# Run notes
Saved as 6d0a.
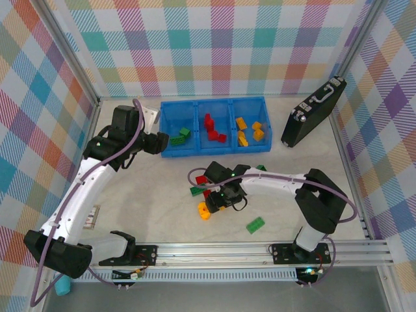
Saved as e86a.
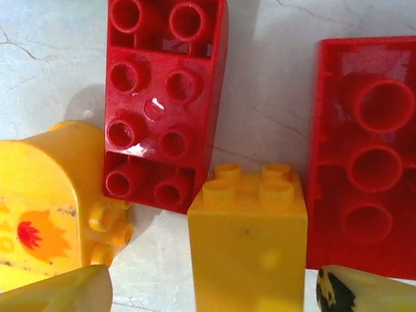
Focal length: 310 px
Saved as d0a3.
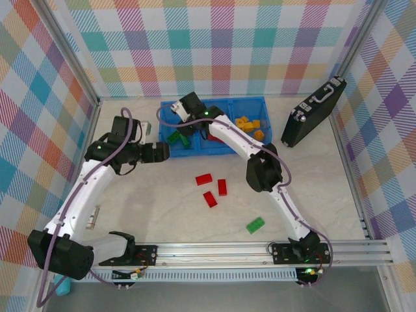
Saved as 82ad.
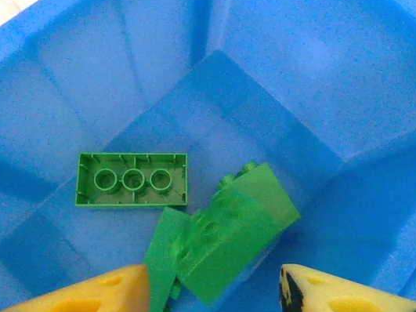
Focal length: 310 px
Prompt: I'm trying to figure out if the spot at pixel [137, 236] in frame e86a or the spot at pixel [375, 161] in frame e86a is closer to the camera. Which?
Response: the spot at pixel [375, 161] in frame e86a

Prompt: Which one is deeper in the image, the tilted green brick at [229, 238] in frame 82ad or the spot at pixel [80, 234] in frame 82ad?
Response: the spot at pixel [80, 234] in frame 82ad

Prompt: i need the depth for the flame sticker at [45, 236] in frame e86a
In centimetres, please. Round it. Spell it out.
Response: ten centimetres

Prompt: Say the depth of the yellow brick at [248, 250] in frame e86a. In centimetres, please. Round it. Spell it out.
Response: eight centimetres

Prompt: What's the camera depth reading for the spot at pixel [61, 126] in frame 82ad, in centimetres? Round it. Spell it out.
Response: fifteen centimetres

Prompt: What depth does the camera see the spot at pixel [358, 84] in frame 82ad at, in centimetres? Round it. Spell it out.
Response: sixteen centimetres

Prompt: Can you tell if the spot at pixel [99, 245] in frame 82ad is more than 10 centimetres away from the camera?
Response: yes

